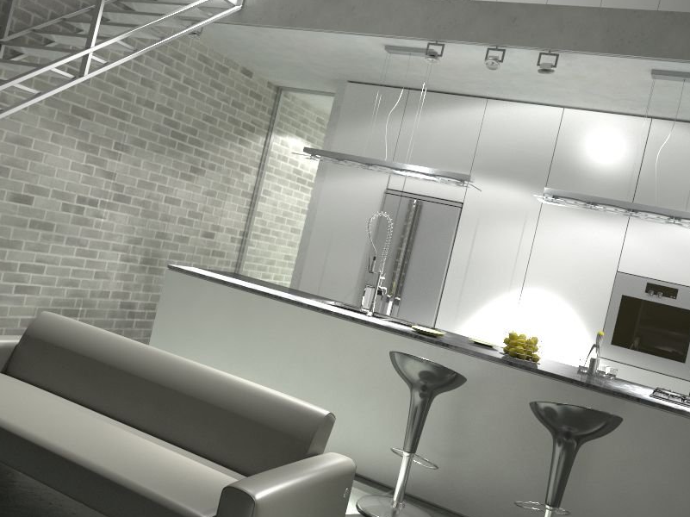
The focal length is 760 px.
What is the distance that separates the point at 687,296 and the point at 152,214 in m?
4.64

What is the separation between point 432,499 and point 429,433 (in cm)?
39

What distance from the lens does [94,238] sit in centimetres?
653

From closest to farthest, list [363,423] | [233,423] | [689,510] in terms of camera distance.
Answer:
[233,423]
[689,510]
[363,423]

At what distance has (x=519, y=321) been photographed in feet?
21.3

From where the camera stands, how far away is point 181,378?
11.7 ft

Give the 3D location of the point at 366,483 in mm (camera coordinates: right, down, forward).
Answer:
(134, 1412, 4852)

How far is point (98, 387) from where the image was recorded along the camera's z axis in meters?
3.70

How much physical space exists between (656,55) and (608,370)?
78.7 inches

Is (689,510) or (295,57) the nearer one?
(689,510)

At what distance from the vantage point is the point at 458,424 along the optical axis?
4697 millimetres

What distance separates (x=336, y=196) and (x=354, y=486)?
327cm

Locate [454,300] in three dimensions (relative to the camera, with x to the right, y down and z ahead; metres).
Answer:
(0.96, 0.36, 6.74)

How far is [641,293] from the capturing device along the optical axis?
6.09m

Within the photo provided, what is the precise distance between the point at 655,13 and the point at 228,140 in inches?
175

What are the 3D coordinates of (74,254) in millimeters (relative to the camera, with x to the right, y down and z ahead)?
(-2278, -33, 6375)

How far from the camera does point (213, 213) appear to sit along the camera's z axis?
795 centimetres

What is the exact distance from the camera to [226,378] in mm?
3524

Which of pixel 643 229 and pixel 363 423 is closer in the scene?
pixel 363 423

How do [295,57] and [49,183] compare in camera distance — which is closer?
[49,183]

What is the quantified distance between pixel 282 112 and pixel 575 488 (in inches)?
212

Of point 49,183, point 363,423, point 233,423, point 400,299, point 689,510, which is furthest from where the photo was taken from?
point 400,299

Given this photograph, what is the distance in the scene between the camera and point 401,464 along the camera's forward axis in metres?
4.37
